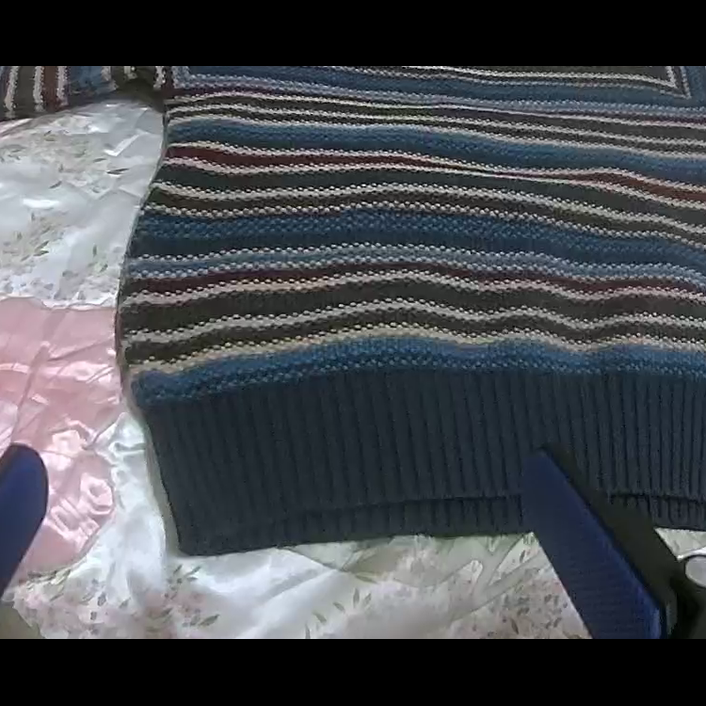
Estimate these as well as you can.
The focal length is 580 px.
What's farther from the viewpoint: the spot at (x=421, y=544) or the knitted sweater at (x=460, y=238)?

The knitted sweater at (x=460, y=238).

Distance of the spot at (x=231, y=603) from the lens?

About 10.4 inches.

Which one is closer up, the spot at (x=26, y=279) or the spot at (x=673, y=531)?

The spot at (x=673, y=531).

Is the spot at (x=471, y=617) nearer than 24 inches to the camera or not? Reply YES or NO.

YES.

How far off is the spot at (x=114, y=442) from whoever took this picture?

About 11.6 inches.

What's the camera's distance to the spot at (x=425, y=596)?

About 10.7 inches.

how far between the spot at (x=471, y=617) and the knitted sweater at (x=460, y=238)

About 9.2 inches.

